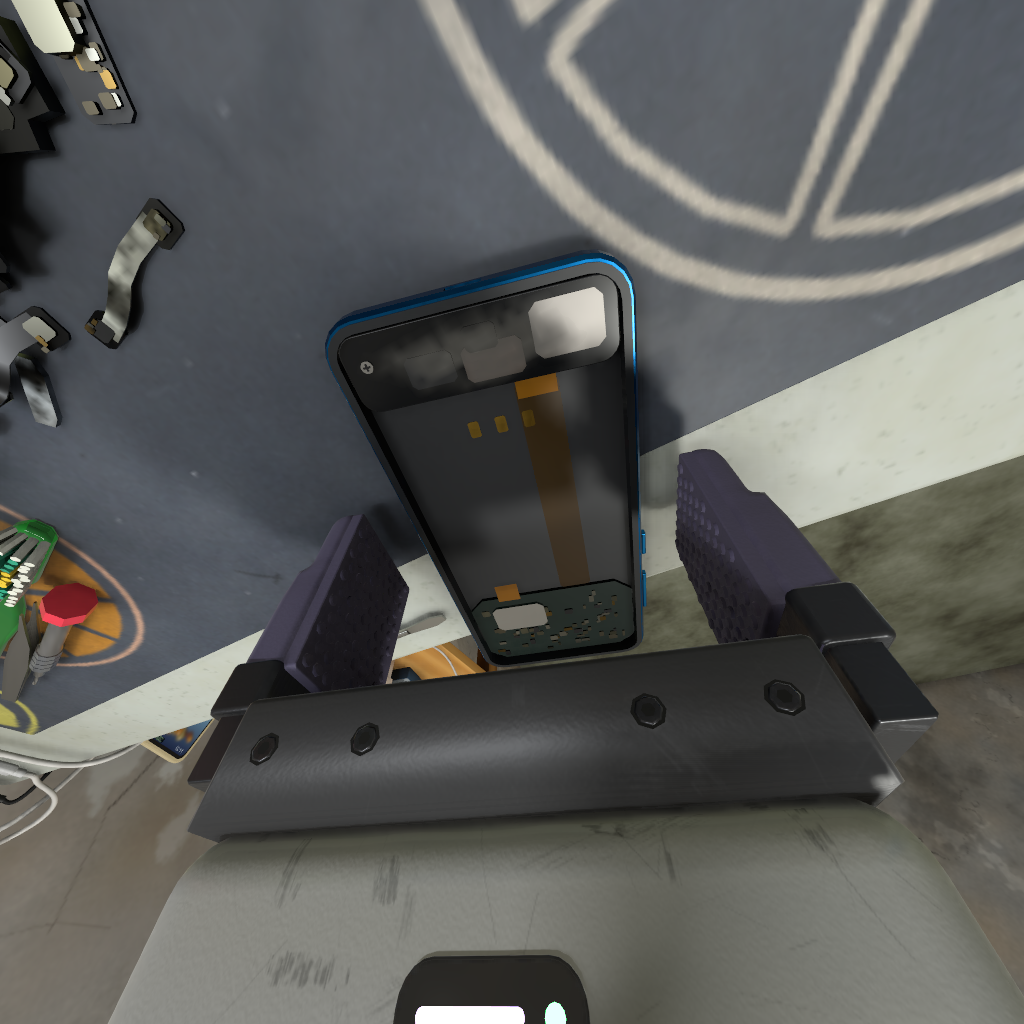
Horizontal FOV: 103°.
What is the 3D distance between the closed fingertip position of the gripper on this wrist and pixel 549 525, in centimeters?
1.5

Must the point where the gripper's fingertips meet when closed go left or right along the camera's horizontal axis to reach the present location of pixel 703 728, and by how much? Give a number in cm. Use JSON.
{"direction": "right", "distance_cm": 2.1}

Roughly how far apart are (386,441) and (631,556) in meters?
0.096

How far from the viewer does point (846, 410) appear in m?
0.120

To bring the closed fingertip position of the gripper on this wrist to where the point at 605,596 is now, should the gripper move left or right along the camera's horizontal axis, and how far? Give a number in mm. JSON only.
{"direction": "right", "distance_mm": 35}

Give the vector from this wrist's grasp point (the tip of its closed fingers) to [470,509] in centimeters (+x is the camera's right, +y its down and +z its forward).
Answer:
(-1.8, -0.7, 0.6)

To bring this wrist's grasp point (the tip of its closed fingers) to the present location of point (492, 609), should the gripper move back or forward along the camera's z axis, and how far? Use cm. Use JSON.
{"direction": "forward", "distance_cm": 4.2}

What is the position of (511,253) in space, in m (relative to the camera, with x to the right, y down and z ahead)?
(0.000, -0.060, 0.093)

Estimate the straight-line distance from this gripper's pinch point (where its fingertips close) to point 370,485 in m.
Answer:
0.054

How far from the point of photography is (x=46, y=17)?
0.068 m

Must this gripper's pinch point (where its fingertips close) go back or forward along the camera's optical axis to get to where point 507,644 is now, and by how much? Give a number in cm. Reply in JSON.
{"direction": "forward", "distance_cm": 6.0}

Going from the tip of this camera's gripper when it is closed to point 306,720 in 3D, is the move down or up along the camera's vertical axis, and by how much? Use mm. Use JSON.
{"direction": "down", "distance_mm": 29}

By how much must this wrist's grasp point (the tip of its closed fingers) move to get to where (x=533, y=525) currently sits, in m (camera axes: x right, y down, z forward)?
(0.003, -0.001, 0.012)

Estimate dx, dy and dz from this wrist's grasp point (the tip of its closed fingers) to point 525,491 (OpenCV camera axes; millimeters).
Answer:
(0, -13, 2)

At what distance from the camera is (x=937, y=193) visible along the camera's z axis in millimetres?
86

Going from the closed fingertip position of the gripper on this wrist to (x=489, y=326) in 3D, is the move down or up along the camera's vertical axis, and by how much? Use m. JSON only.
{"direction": "up", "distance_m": 0.049}

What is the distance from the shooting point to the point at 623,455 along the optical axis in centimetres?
12.4

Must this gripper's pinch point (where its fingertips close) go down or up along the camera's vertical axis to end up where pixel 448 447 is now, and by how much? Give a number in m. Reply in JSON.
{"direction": "up", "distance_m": 0.025}

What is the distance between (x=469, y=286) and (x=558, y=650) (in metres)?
0.161

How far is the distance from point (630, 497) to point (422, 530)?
0.069 m
